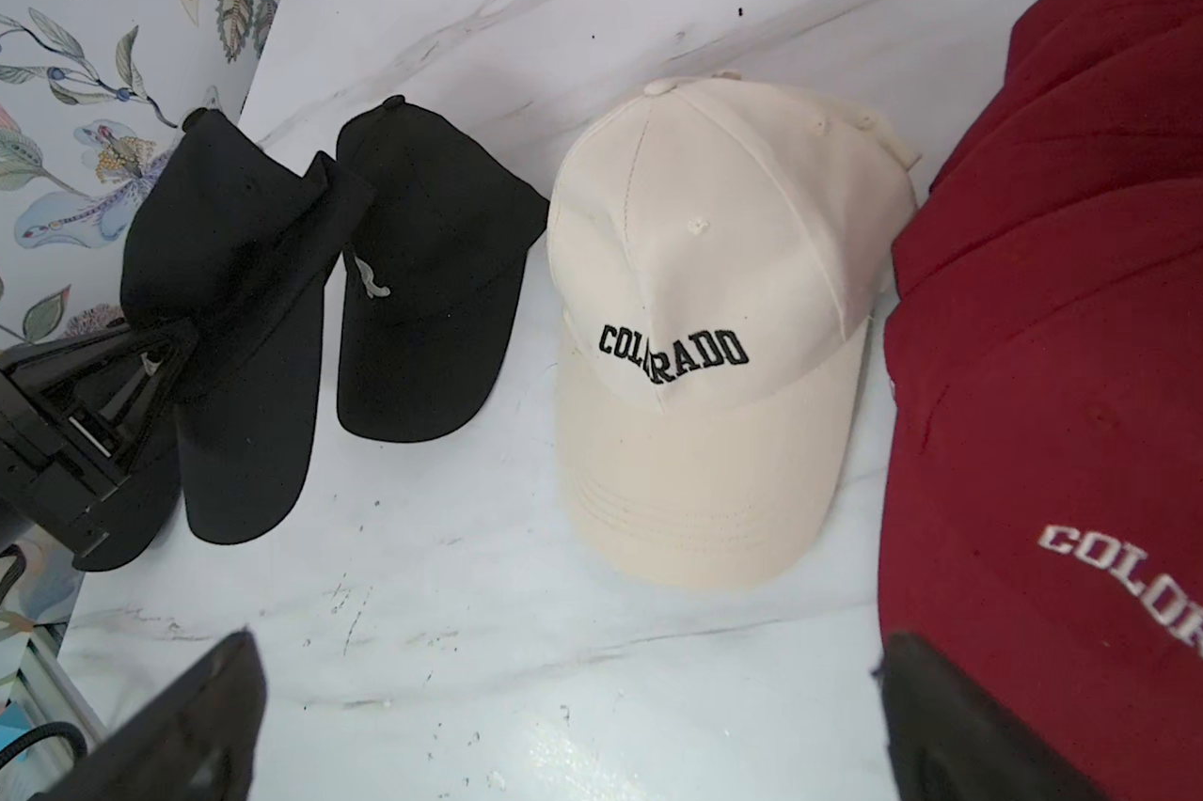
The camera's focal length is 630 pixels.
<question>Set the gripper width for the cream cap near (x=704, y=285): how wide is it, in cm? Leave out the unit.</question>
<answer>16</answer>
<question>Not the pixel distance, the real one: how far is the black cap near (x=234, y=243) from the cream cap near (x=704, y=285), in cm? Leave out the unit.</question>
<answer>23</answer>
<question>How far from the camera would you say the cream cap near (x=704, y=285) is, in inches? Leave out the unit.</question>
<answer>11</answer>
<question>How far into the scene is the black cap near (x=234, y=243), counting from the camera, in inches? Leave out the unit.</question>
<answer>12</answer>
